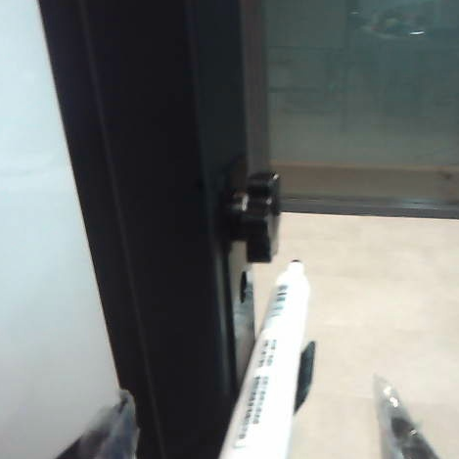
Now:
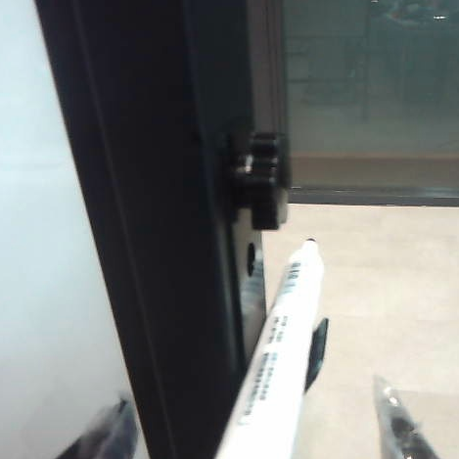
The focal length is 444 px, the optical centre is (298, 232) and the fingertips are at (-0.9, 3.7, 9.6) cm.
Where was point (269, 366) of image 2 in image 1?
[261, 390]
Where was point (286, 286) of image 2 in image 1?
[274, 309]
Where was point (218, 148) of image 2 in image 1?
[218, 189]
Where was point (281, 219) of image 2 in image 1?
[273, 252]
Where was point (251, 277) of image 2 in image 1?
[243, 302]
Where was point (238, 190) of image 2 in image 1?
[234, 225]
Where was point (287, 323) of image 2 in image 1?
[276, 346]
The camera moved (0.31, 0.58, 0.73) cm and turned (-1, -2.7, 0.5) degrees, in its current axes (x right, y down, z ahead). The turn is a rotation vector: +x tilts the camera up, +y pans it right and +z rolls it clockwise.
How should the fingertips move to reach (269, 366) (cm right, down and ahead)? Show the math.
Match in image 1: (261, 390)
Lens distortion: small, but the shift is too small to rely on once the turn is undone
Depth by eye ≈ 10.9 cm
Right of the camera = (x − centre x) × depth ÷ focal length = (269 − 298) × 10.9 ÷ 444 = -0.7 cm
Down from the camera = (y − centre y) × depth ÷ focal length = (366 − 232) × 10.9 ÷ 444 = 3.3 cm
Offset = (right, down, depth) − fingertips = (-0.7, 3.3, 10.9) − (-0.9, 3.7, 9.6) = (0.2, -0.4, 1.3) cm
Between the fingers? maybe
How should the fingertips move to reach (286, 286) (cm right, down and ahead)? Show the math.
Match in image 1: (274, 309)
Lens distortion: small
With the camera's turn undone = (274, 309) rotated by (1, 2.7, -0.5) degrees = (296, 301)
Parallax in y = 301 − 286 = 15 px
Pixels from centre = 301 − 232 = 69 px
Depth = (focal length × move down − pixels from centre × move ahead) ÷ parallax = (444 × 0.58 − 69 × 0.73) ÷ 15 = (257.52 − 50.37) ÷ 15 = 207.15 ÷ 15 = 13.8 cm
Right of the camera = (x − centre x) × depth ÷ focal length = (286 − 298) × 13.8 ÷ 444 = -0.4 cm
Down from the camera = (y − centre y) × depth ÷ focal length = (286 − 232) × 13.8 ÷ 444 = 1.7 cm
Offset = (right, down, depth) − fingertips = (-0.4, 1.7, 13.8) − (-0.9, 3.7, 9.6) = (0.5, -2.0, 4.2) cm
Between the fingers? no
